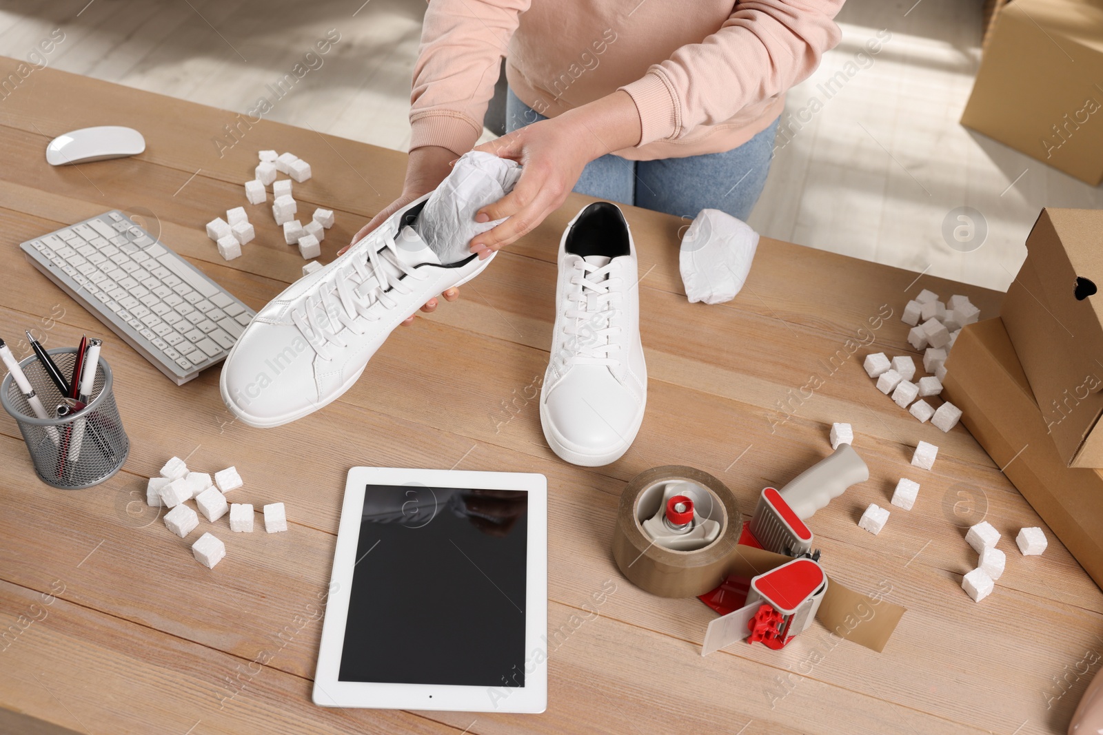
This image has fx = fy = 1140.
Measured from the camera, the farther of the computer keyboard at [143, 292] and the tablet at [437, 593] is the computer keyboard.
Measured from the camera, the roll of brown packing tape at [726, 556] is 38 in away.
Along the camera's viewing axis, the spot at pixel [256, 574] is 40 in out.
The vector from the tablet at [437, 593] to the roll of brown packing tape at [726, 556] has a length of 10 in.
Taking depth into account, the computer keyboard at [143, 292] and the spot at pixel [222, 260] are 4 in apart.
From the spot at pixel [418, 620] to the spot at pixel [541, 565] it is 5 in.
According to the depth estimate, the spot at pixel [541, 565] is 41 in from the camera.
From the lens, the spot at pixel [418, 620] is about 39 in away.
